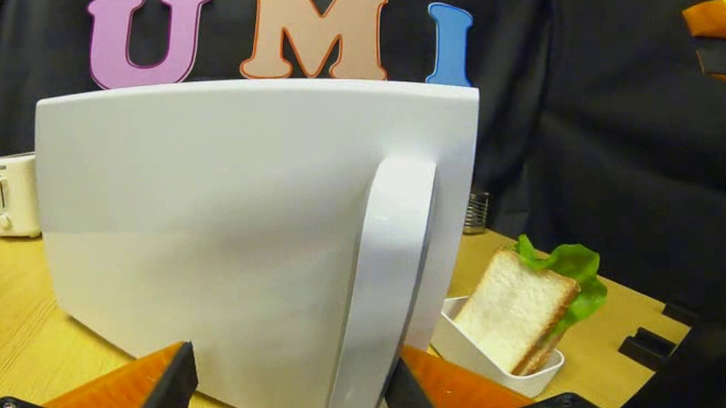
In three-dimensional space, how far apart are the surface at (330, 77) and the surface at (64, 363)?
Around 75.3 centimeters.
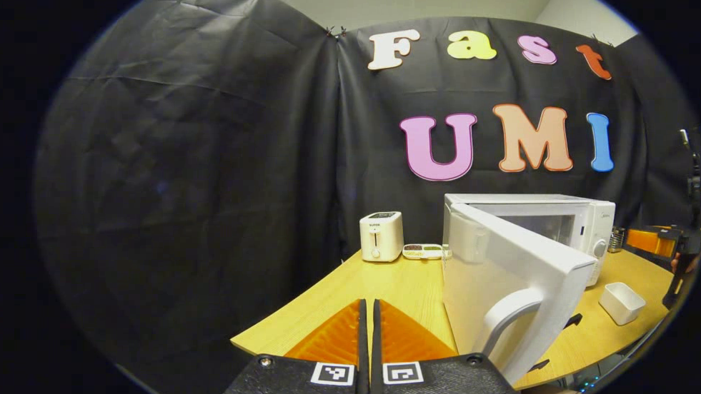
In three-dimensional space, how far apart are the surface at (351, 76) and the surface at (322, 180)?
Around 62.6 centimeters.
